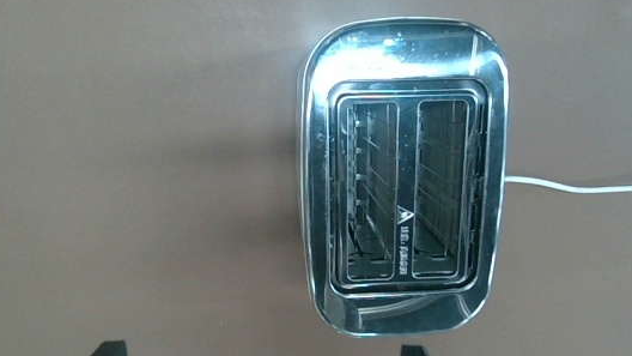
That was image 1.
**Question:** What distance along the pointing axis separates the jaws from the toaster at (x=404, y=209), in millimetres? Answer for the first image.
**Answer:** 196

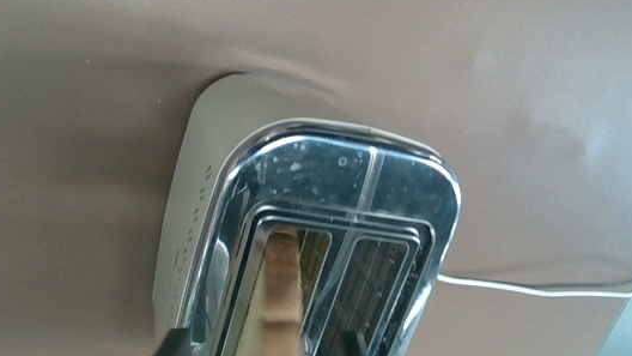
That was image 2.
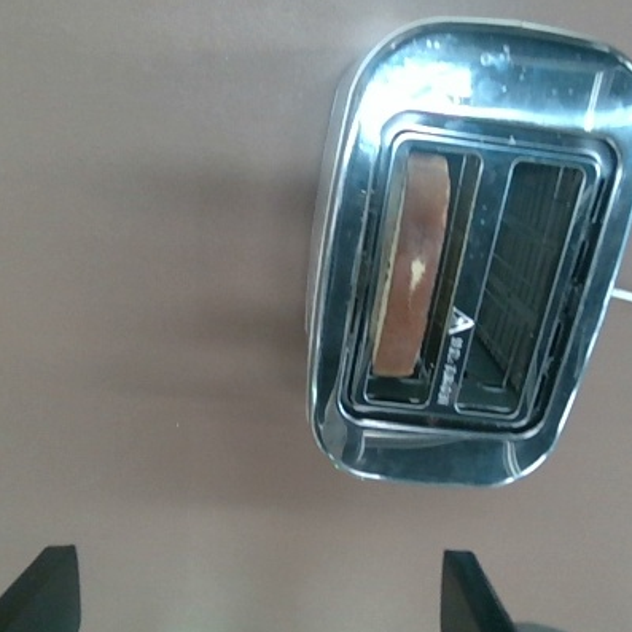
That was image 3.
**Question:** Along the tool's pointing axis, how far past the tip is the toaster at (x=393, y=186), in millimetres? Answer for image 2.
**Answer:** 101

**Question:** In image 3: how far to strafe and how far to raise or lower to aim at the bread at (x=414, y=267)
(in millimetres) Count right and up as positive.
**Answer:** [+58, +78]

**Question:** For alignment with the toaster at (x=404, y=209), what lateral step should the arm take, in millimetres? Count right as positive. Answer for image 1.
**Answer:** +94

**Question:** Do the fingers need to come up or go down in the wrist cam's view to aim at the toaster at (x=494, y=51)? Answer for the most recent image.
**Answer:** up

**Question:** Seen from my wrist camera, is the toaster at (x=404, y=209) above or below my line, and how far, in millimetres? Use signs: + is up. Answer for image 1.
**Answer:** +20

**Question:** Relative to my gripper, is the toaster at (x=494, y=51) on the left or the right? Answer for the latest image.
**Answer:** right

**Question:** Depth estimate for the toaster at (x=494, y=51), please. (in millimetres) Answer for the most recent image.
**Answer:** 283

